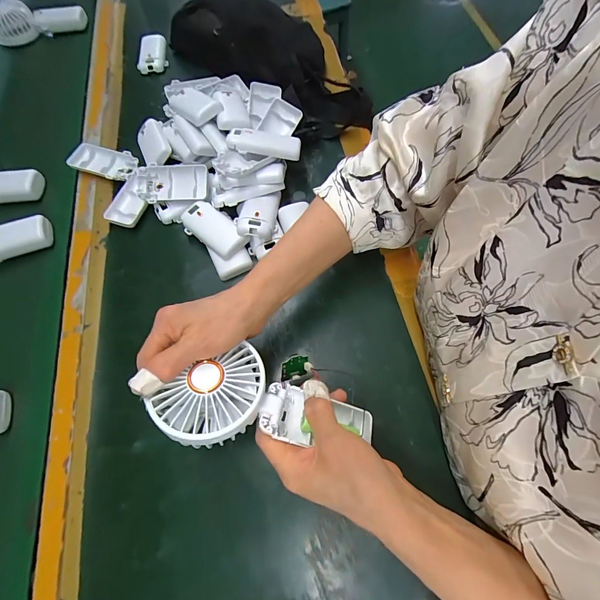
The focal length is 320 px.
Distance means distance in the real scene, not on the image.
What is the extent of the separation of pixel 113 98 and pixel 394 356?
2.088 ft

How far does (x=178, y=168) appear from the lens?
1.374 ft

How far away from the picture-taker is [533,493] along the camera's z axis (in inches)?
7.28

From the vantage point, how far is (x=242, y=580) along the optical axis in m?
0.277

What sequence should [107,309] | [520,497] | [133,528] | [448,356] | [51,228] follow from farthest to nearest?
[51,228] > [107,309] > [133,528] > [448,356] > [520,497]

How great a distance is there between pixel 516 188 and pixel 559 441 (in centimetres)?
15.7

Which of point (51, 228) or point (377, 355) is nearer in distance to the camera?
point (377, 355)

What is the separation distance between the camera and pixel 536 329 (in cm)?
19.6

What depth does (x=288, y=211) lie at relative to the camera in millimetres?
417

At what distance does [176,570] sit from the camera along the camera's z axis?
0.915 ft

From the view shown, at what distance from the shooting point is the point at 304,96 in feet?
1.597

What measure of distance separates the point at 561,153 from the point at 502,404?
155 millimetres

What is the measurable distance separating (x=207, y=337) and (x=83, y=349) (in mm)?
219

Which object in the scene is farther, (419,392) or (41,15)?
(41,15)

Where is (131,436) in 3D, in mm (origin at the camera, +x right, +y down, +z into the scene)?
(-170, 137, 324)

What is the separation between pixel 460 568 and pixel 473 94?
303 millimetres

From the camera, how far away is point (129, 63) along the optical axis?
58.9cm

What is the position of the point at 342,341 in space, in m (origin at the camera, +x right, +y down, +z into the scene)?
(0.046, 0.045, 0.351)

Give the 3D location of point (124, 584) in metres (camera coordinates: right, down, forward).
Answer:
(-0.152, 0.246, 0.278)

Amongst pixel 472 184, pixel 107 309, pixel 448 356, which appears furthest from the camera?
pixel 107 309

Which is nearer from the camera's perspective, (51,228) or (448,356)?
(448,356)

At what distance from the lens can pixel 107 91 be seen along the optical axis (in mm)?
567

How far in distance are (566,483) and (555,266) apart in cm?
11.8
